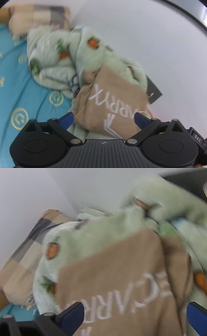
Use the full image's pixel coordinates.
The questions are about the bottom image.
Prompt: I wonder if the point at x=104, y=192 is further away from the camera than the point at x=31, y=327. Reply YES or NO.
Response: YES.

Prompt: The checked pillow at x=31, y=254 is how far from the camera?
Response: 111.1 cm.

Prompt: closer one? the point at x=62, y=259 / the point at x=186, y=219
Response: The point at x=186, y=219.

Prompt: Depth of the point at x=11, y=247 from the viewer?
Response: 127.4 cm.

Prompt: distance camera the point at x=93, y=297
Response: 28.0 cm.

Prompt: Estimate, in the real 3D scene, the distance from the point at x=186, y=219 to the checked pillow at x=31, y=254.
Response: 98.6 cm.

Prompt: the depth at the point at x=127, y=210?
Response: 41.8 cm.

